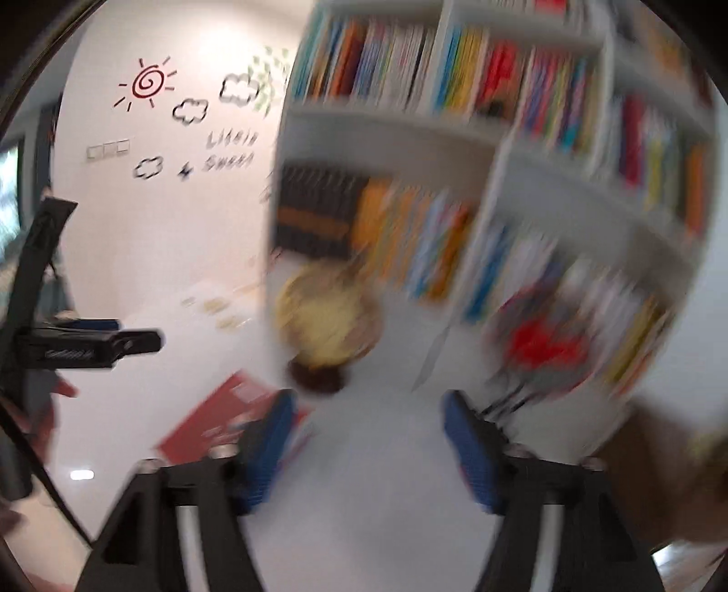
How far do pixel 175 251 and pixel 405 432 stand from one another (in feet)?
5.600

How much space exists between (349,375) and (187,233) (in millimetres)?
1538

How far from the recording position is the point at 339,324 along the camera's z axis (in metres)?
0.456

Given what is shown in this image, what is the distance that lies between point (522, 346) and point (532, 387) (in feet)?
0.284

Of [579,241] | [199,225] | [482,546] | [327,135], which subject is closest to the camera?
[482,546]

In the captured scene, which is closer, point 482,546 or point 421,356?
point 482,546

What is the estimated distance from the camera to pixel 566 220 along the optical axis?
0.525 metres

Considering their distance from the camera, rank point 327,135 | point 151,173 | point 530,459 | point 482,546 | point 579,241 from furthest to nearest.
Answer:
point 151,173
point 327,135
point 579,241
point 482,546
point 530,459

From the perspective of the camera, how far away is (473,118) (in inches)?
16.00

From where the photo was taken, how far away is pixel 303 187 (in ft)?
1.931

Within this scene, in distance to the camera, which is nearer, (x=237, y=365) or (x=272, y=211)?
(x=237, y=365)

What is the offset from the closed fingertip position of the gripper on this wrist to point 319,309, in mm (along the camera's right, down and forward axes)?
(-80, -58, 318)

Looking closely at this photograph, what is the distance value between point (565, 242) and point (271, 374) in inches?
30.29

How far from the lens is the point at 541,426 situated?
55.5 cm

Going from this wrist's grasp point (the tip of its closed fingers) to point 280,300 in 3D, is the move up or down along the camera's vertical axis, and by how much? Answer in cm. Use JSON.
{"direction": "up", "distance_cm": 7.6}

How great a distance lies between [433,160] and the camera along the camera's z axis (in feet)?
2.013

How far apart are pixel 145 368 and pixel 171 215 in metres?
1.274

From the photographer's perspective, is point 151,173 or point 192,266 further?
point 192,266

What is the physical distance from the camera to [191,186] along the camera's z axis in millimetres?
1313

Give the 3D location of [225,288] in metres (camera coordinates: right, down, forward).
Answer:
(-0.472, -0.113, 0.837)

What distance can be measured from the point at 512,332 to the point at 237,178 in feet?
6.310

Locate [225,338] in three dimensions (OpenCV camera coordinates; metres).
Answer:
(-0.363, 0.038, 0.650)

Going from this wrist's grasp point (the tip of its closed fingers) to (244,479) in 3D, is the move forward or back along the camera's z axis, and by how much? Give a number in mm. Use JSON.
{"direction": "back", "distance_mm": 52}

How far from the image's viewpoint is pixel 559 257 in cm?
45.3

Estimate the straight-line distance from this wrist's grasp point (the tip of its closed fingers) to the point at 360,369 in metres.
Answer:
0.547

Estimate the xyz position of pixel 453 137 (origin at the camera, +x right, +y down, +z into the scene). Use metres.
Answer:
(0.211, -0.460, 0.561)

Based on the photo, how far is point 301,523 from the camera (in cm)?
33.8
